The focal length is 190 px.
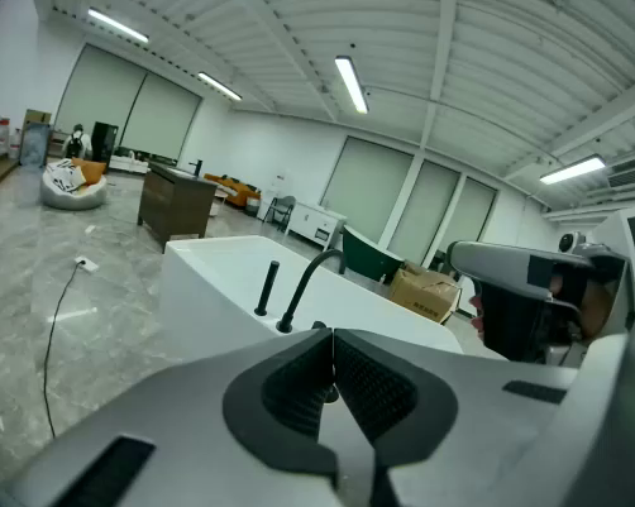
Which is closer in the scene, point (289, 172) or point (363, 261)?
point (363, 261)

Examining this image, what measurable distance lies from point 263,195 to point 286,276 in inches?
148.43

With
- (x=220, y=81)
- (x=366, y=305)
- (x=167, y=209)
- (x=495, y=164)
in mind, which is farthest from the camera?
(x=220, y=81)

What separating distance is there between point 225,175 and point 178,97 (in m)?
2.618

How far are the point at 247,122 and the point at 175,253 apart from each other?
5920 mm

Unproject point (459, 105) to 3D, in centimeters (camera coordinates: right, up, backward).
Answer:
(193.5, 201.8, -175.9)

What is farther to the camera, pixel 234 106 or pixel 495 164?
pixel 234 106

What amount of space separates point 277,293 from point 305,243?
279.2 centimetres

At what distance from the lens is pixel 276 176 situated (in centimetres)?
442.8

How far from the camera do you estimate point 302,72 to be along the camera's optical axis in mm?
2217

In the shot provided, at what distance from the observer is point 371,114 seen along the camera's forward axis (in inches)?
124.87

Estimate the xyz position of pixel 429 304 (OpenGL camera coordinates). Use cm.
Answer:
(143.9, -68.5, -222.5)

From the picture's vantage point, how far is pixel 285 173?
4617mm

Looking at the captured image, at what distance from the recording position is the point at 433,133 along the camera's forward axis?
2804mm

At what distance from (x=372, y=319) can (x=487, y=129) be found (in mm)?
3192

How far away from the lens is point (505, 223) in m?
2.771

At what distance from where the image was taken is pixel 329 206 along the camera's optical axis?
432.7cm

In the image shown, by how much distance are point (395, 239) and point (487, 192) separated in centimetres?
223.7

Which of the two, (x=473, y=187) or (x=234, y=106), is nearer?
(x=473, y=187)

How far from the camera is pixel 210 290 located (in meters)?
0.694

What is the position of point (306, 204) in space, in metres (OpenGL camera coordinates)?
(-0.232, 1.024, -3.882)

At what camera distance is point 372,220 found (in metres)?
4.007

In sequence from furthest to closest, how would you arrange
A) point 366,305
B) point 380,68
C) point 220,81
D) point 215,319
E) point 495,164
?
point 220,81 > point 495,164 > point 380,68 > point 366,305 > point 215,319
